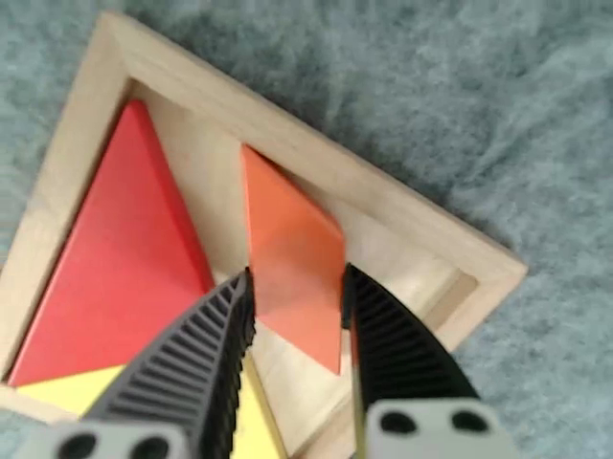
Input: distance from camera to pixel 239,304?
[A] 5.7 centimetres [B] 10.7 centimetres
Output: [B] 10.7 centimetres
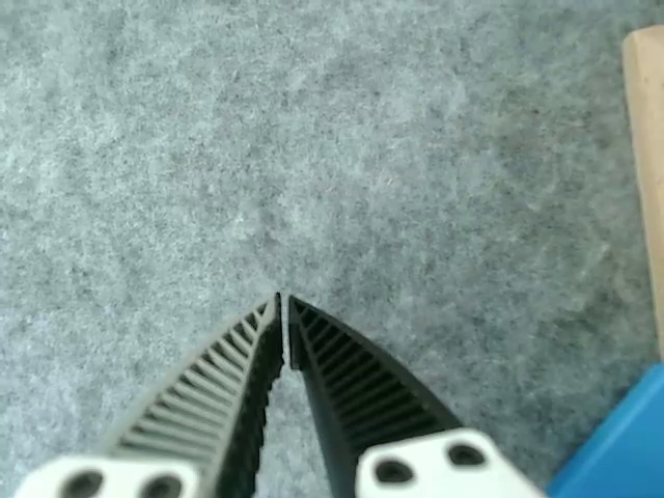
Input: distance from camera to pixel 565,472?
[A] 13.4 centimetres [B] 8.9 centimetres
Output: [A] 13.4 centimetres
